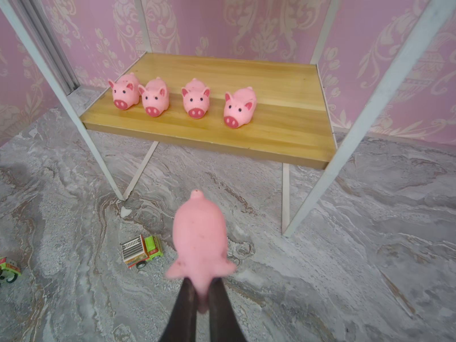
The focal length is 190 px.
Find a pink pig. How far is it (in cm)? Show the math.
Location: (240, 106)
Edges: (235, 91), (243, 124)
Size in the image = √((243 - 235)² + (124 - 91)²) = 34 px
Actual size ≈ 3.4 cm
Distance from the camera = focal length · actual size / size in the image = 190 · 3.4 / 34 = 19.0 cm
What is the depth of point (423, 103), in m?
0.389
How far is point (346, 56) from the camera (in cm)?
37.4
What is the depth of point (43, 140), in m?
0.466
